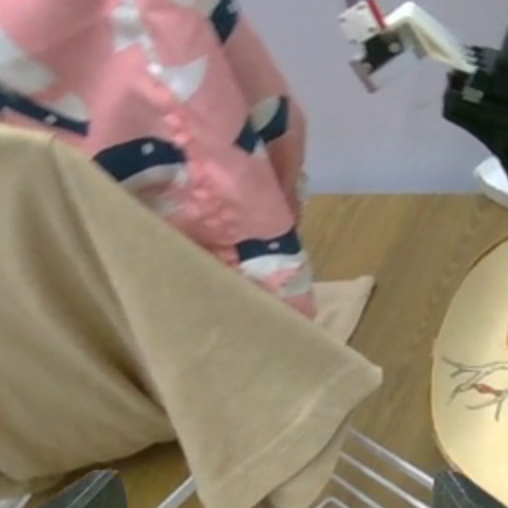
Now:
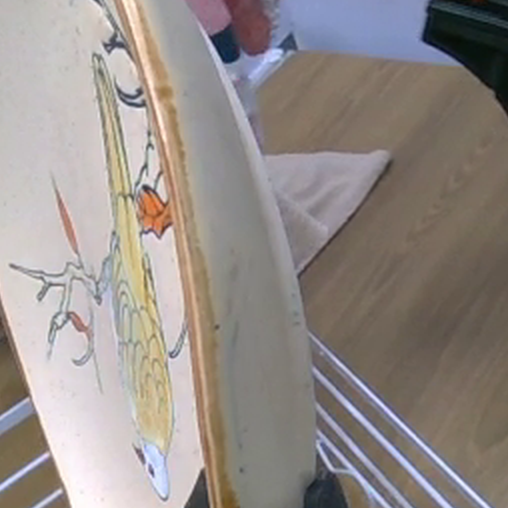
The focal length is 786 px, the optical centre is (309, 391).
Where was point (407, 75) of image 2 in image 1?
[370, 205]
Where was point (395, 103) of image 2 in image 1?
[365, 232]
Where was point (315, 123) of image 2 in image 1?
hidden
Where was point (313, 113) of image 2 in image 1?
hidden
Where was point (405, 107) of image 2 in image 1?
[375, 234]
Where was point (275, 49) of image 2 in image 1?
hidden
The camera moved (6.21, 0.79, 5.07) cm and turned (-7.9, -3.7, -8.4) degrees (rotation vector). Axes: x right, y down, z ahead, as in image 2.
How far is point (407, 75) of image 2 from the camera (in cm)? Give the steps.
Same point in image 1: (370, 205)
Lens distortion: small
Corrected for the turn = (370, 205) rotated by (7.9, 3.7, 8.4) degrees = (461, 100)
Disparity in x = 461 − 407 = 54 px
Pixels from centre = 461 − 309 = 152 px
Depth = (focal length × move right − pixels from centre × move ahead) / disparity = (786 × 6.21 − 152 × 5.07) / 54 = (4881.06 − 770.64) / 54 = 4110.42 / 54 = 76.1 cm
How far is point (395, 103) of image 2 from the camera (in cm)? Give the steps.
Same point in image 1: (365, 232)
Lens distortion: small
Corrected for the turn = (365, 232) rotated by (7.9, 3.7, 8.4) degrees = (451, 128)
Disparity in x = 451 − 395 = 56 px
Pixels from centre = 451 − 309 = 142 px
Depth = (focal length × move right − pixels from centre × move ahead) / disparity = (786 × 6.21 − 142 × 5.07) / 56 = (4881.06 − 719.94) / 56 = 4161.12 / 56 = 74.3 cm
